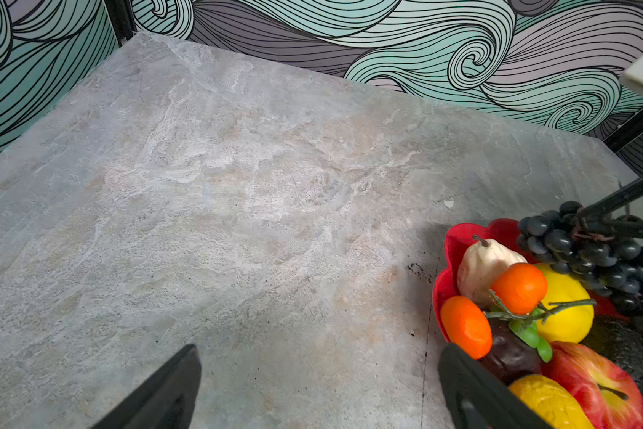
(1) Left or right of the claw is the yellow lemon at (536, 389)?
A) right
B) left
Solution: A)
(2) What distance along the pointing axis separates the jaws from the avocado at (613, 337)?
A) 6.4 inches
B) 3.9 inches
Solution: B)
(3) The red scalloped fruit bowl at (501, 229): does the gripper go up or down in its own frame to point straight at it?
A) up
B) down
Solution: B)
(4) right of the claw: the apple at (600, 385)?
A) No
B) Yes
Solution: B)
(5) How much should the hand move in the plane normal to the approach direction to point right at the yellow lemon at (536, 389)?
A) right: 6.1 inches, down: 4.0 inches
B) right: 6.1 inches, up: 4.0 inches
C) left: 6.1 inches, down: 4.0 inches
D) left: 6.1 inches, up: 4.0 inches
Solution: A)
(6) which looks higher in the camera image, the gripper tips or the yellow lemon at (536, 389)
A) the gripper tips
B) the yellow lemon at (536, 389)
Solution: A)
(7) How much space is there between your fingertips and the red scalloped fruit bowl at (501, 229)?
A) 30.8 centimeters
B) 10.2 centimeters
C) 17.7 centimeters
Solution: A)
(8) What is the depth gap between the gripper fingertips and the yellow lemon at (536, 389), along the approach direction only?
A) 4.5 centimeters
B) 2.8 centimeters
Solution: A)
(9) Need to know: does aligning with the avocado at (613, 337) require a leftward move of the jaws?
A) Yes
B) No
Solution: B)
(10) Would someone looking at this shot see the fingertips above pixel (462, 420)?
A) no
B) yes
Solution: B)
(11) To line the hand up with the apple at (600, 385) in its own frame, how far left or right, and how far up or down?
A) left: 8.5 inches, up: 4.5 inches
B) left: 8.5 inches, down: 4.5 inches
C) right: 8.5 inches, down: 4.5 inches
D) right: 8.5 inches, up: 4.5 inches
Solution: C)
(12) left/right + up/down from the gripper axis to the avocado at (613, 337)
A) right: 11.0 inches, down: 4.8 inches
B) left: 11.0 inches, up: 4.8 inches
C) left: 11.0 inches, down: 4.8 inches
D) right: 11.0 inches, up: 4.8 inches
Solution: A)
